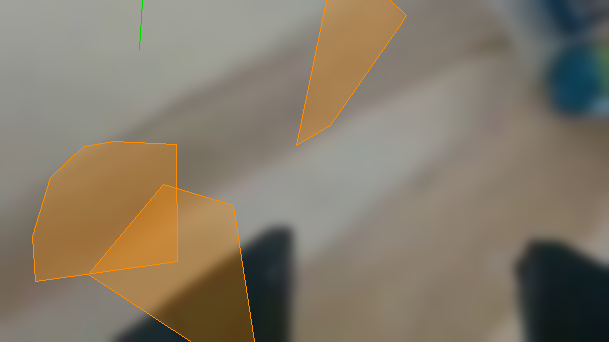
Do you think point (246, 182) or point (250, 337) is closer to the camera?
Point (250, 337)
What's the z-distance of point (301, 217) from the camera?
Approx. 146 mm
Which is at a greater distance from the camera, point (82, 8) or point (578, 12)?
Point (578, 12)
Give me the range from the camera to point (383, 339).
Approx. 148 mm
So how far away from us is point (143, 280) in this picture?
Approx. 136 mm
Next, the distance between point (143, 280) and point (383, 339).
Approx. 56 mm
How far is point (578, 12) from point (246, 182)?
Approx. 97 mm
